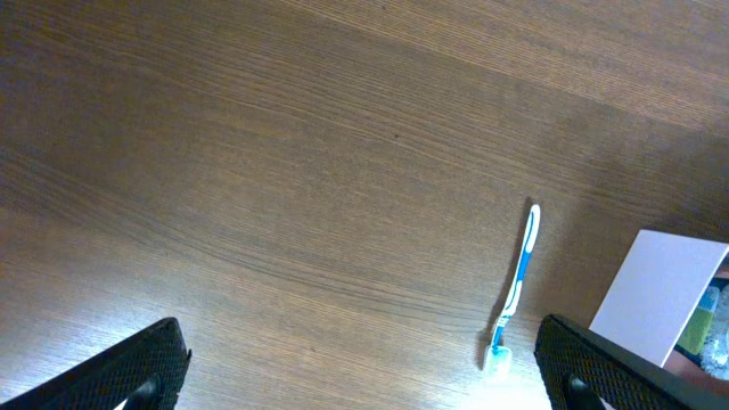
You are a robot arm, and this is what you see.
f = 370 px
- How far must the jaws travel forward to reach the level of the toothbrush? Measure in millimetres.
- 203 millimetres
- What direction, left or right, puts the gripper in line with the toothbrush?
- Right
